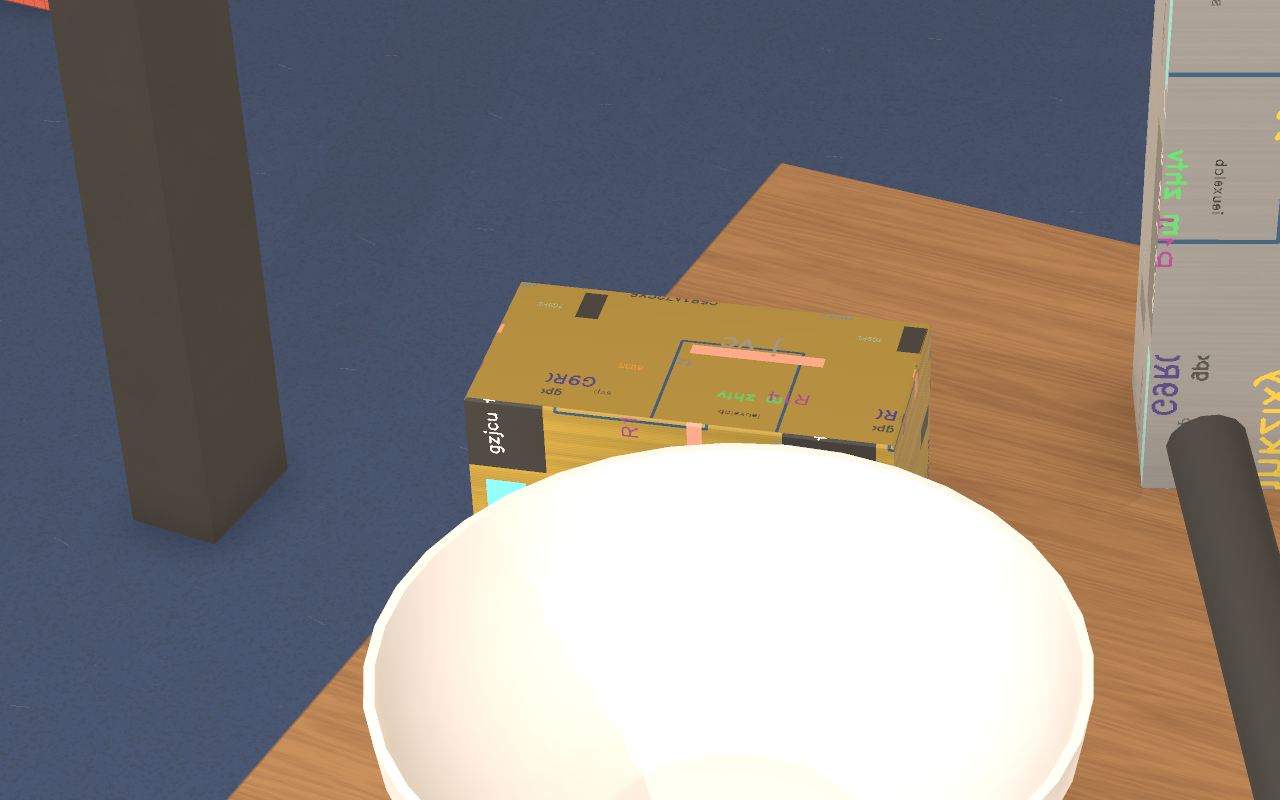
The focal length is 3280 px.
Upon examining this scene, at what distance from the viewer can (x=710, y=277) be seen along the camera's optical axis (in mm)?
1157

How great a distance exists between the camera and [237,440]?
2358 millimetres

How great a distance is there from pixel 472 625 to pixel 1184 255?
24.7cm

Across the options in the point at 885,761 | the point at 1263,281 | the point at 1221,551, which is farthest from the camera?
the point at 1263,281

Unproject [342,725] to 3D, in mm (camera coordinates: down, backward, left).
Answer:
(97, -972, 88)

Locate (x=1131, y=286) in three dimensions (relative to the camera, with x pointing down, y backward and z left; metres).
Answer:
(-0.040, -1.143, -0.171)

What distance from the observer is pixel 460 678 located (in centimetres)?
92.9

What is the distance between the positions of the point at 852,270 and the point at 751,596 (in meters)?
0.22

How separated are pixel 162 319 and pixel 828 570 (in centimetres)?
135.8

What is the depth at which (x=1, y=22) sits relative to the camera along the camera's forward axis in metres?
3.01

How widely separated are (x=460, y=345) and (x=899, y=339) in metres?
1.58

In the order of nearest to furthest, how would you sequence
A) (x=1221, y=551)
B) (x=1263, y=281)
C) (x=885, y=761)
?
(x=1221, y=551) → (x=885, y=761) → (x=1263, y=281)

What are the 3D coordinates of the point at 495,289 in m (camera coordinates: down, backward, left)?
(-0.089, -2.625, 0.116)

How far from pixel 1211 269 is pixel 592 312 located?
19.0cm

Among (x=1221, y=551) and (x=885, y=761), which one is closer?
(x=1221, y=551)

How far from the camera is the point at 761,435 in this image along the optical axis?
96.2 centimetres

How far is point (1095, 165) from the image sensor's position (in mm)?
2741

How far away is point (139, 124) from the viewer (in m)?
2.16

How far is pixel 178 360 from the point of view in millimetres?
2274

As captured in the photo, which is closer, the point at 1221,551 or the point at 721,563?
the point at 1221,551

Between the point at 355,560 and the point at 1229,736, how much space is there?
4.746 feet

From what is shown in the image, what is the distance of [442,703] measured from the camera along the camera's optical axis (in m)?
0.92
